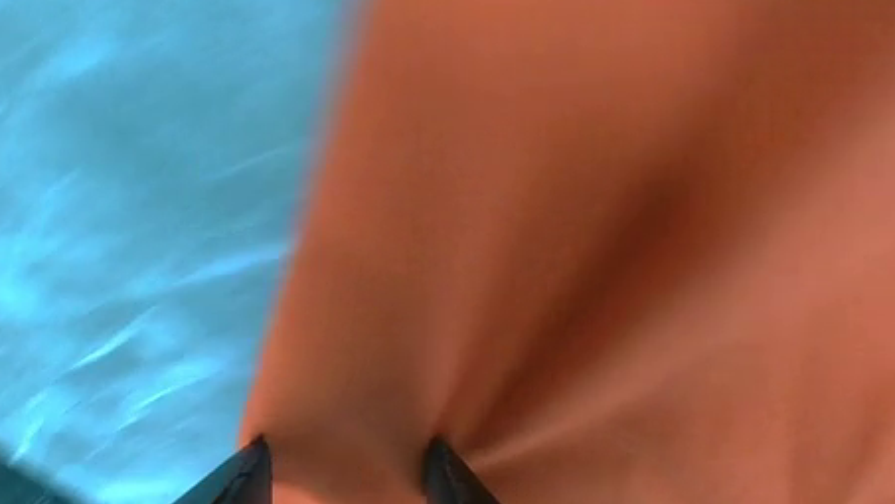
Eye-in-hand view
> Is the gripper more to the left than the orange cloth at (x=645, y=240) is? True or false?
True.
